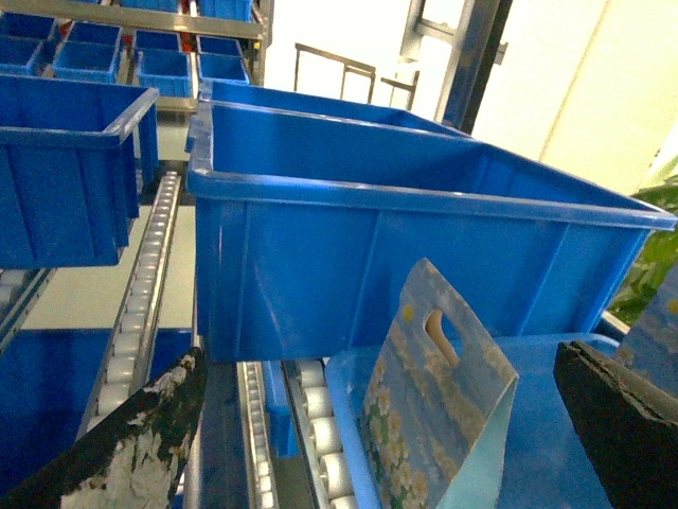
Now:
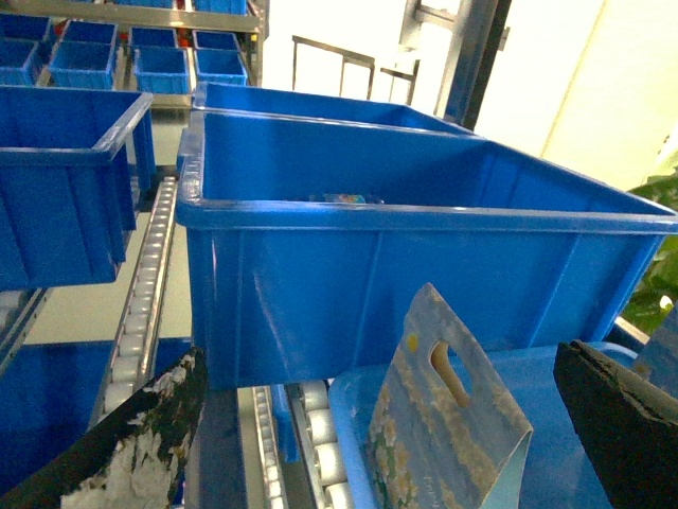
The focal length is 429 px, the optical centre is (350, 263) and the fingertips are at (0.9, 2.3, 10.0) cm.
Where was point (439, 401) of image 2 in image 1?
[432, 364]
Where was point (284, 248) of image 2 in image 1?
[289, 222]
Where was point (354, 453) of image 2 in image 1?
[349, 426]
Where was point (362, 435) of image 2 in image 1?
[357, 410]
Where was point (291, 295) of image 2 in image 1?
[293, 271]
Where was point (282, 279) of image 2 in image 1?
[285, 253]
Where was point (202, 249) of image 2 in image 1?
[210, 220]
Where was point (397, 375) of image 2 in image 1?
[393, 347]
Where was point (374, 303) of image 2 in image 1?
[371, 285]
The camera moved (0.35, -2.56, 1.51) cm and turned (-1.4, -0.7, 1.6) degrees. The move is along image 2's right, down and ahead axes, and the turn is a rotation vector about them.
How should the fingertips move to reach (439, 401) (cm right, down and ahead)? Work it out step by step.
Match in image 1: (432, 364)
Lens distortion: small
With the camera's turn undone = (432, 364) rotated by (1.4, 0.7, -1.6) degrees = (440, 351)
Shift in y = 351 − 401 = -50 px
Pixels from centre = 351 − 263 = 88 px
Depth = (focal length × move down − pixels from centre × move ahead) / shift = (429 × (-2.56) − 88 × 1.51) / (-50) = (-1098.24 − 132.88) / (-50) = -1231.12 / (-50) = 24.6 cm
Right of the camera = (x − centre x) × depth / focal length = (439 − 350) × 24.6 / 429 = 5.1 cm
Down from the camera = (y − centre y) × depth / focal length = (401 − 263) × 24.6 / 429 = 7.9 cm
From the fingertips = (right, down, depth) − fingertips = (5.1, 7.9, 24.6) − (0.9, 2.3, 10.0) = (4.2, 5.6, 14.6) cm
Between the fingers? no
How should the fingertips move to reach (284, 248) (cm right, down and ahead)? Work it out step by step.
Match in image 1: (289, 222)
Lens distortion: small
With the camera's turn undone = (289, 222) rotated by (1.4, 0.7, -1.6) degrees = (293, 213)
Shift in y = 213 − 248 = -35 px
Pixels from centre = 213 − 263 = -50 px
Depth = (focal length × move down − pixels from centre × move ahead) / shift = (429 × (-2.56) − (-50) × 1.51) / (-35) = (-1098.24 − (-75.5)) / (-35) = -1022.74 / (-35) = 29.2 cm
Right of the camera = (x − centre x) × depth / focal length = (284 − 350) × 29.2 / 429 = -4.5 cm
Down from the camera = (y − centre y) × depth / focal length = (248 − 263) × 29.2 / 429 = -1.0 cm
From the fingertips = (right, down, depth) − fingertips = (-4.5, -1.0, 29.2) − (0.9, 2.3, 10.0) = (-5.4, -3.3, 19.2) cm
Between the fingers? no
